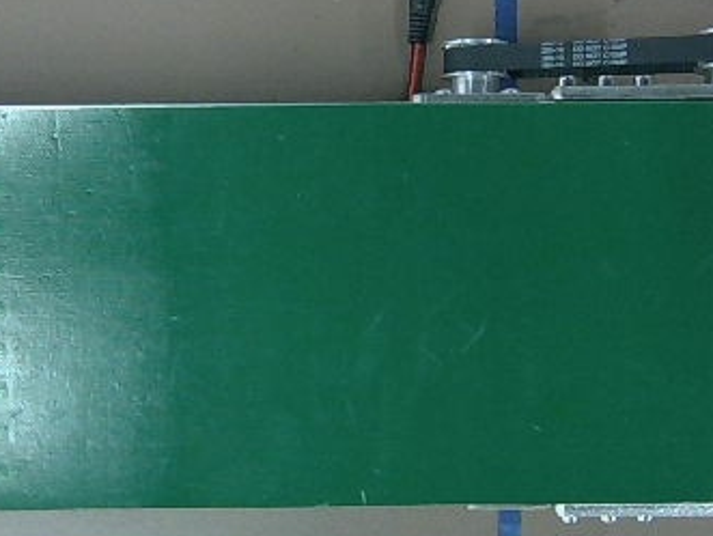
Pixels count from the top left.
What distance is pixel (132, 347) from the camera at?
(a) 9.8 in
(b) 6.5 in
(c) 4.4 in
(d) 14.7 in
(d)
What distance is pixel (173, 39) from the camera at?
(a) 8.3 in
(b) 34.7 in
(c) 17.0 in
(c)
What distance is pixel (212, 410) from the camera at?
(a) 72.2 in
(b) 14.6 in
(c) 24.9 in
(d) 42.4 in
(b)
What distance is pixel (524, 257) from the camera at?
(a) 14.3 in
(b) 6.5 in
(a)
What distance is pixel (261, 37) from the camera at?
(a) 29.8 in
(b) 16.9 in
(b)
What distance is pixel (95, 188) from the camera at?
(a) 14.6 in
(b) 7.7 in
(a)
